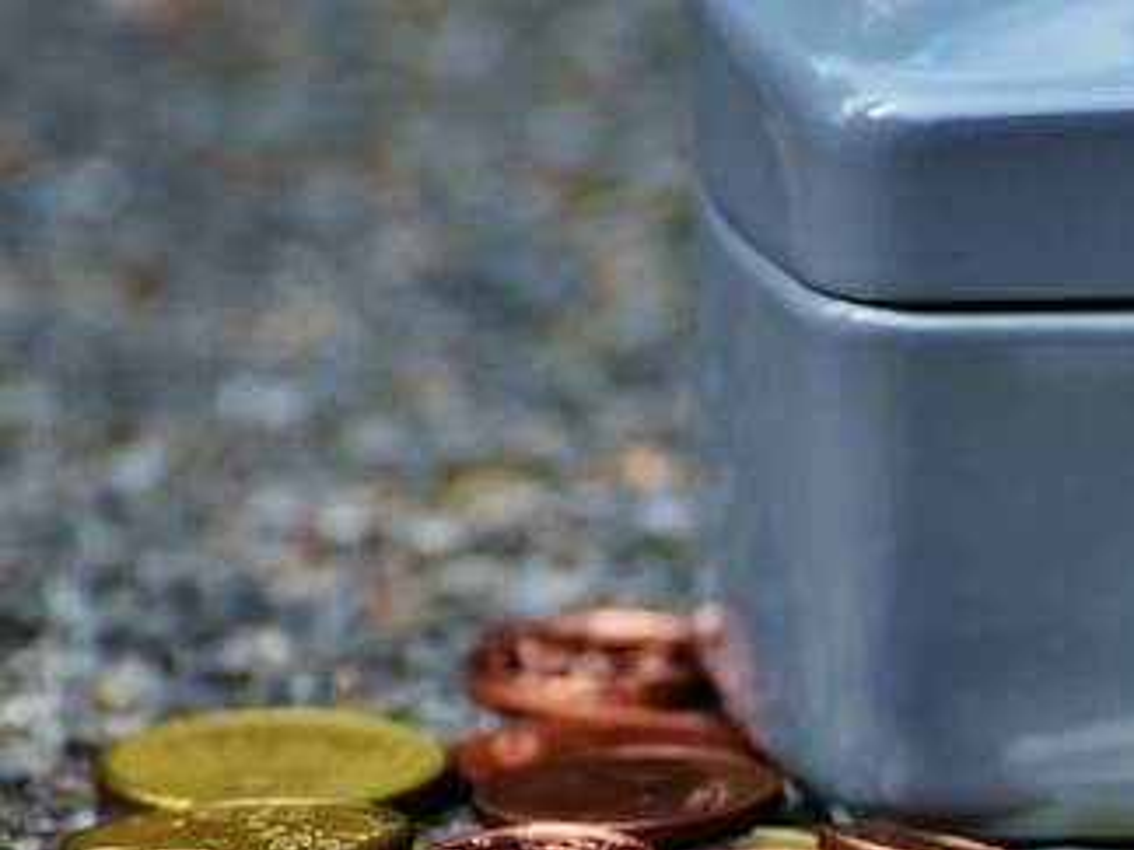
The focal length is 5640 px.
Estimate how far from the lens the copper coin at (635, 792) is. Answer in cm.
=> About 43.3 cm.
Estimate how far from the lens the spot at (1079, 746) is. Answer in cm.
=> About 41.3 cm.
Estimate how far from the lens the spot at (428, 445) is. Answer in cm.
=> About 55.4 cm.
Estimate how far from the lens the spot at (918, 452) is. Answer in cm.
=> About 40.4 cm.
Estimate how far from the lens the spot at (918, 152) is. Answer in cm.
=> About 39.5 cm.
